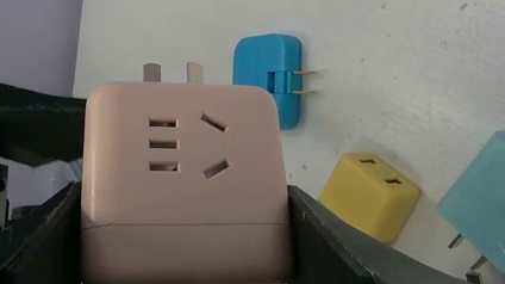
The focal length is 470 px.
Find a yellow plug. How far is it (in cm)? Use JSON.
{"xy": [367, 192], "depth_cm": 23.9}
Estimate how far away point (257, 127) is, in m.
0.134
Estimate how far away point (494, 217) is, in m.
0.184
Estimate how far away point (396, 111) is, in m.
0.250
